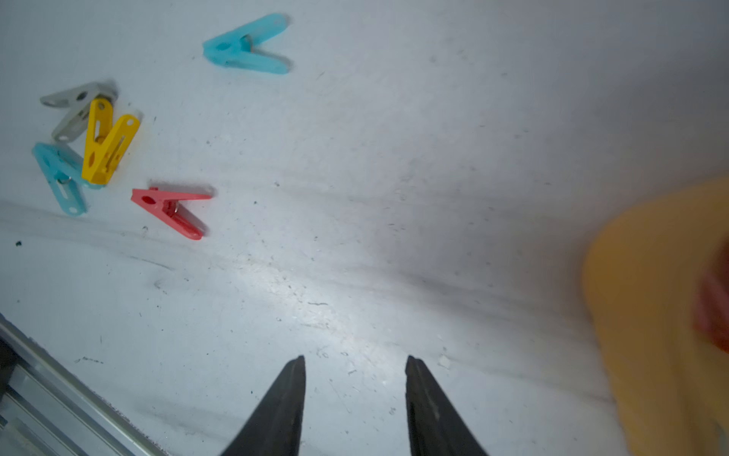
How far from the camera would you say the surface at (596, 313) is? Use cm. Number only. 15.2
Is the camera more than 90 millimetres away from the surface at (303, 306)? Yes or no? Yes.
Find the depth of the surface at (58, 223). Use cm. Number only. 21.0
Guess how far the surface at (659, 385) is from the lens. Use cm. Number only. 14.8
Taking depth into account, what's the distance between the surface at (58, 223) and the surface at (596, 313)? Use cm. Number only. 39.7
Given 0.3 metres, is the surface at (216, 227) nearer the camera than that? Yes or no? Yes.
